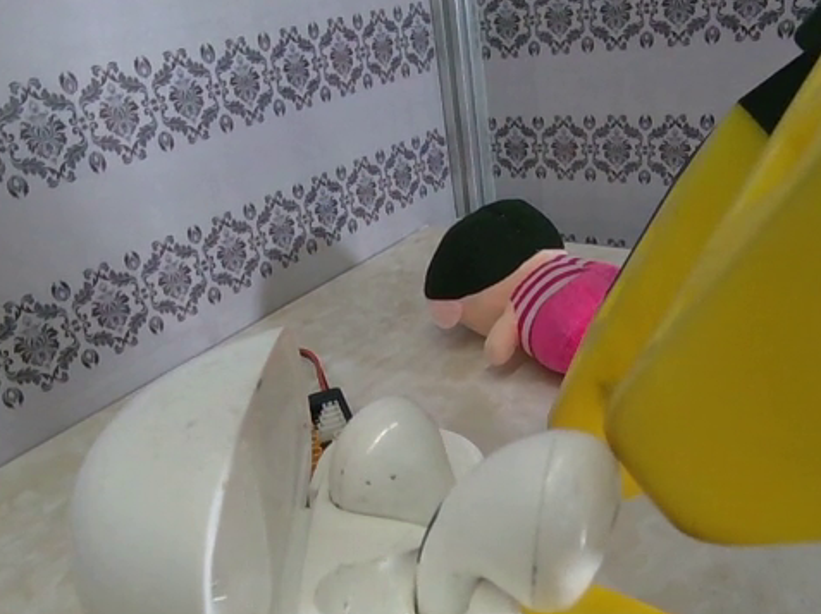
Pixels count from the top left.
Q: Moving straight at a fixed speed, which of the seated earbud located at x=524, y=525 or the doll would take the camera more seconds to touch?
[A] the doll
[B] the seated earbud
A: [A]
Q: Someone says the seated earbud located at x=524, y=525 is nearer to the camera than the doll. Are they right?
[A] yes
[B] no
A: [A]
